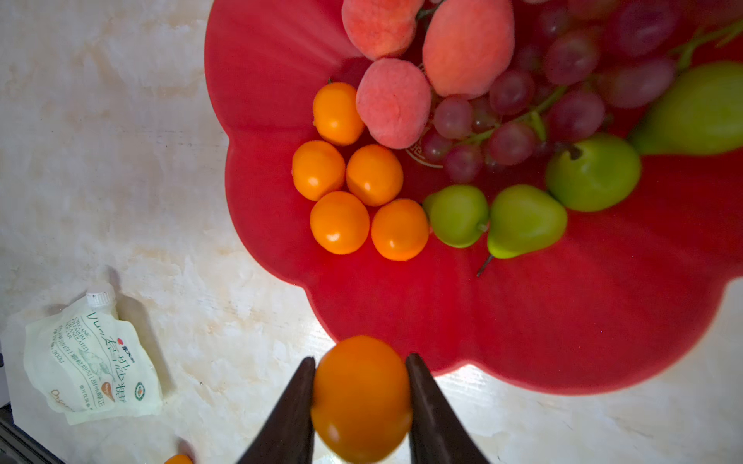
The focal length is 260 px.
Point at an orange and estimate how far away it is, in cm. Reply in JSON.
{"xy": [362, 413], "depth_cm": 7.2}
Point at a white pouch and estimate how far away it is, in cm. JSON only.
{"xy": [89, 366], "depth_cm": 30.9}
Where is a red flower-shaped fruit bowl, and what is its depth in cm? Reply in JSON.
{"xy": [576, 318], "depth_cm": 10.9}
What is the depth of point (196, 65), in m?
0.210
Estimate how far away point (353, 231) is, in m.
0.136
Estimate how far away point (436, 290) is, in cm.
14.2
